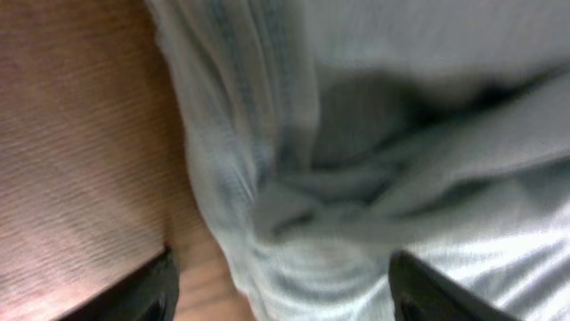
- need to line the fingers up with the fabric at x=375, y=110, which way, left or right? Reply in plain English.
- Compared with the jaws, the fabric at x=375, y=110 is off to the right.
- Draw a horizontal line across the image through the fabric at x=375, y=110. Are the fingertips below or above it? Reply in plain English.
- In the image, the fingertips are below the fabric at x=375, y=110.
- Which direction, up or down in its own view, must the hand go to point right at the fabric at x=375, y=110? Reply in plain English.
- In my own camera frame, to point at the fabric at x=375, y=110 I have to go up.
